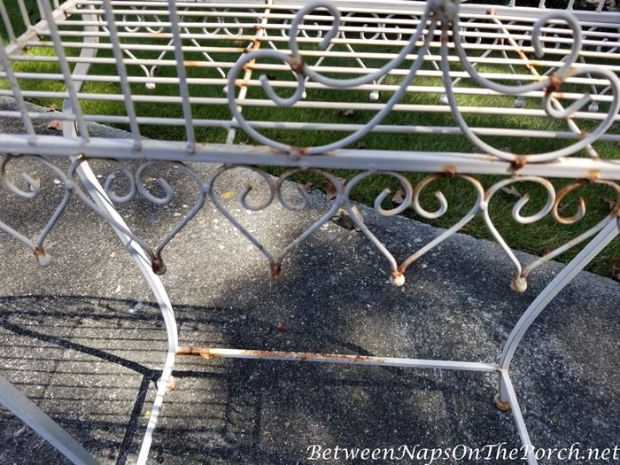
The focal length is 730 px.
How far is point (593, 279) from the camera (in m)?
1.06
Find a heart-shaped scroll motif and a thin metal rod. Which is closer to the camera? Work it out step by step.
Heart-shaped scroll motif: at (417, 206), depth ~ 60.7 cm
Thin metal rod: at (333, 360), depth ~ 86.1 cm
Comparison: 60.7 < 86.1
Answer: heart-shaped scroll motif
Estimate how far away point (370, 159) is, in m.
0.58
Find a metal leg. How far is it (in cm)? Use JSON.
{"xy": [134, 252], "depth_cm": 73.8}
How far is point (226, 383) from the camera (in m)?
0.90
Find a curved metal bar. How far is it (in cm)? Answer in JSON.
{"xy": [557, 287], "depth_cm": 74.8}
